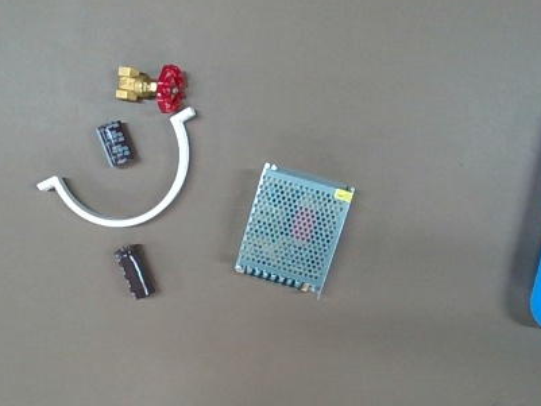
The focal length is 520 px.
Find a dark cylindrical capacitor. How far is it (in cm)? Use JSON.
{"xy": [135, 271], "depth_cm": 60.8}
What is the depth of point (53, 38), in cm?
59.0
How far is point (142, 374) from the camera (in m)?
0.65
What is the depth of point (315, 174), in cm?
59.5
